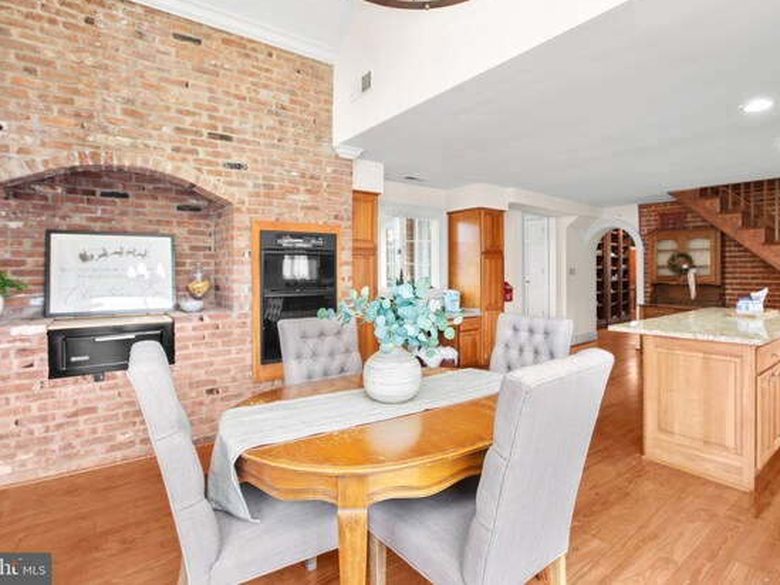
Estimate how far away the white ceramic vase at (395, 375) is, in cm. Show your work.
Endpoints: (362, 375), (422, 375)
True span ≈ 25.5 cm
Span in the image = 422 - 362 = 60 px
Focal length ≈ 430 px
Depth = focal length × true span / span in the image = 430 × 25.5 / 60 = 182.8 cm
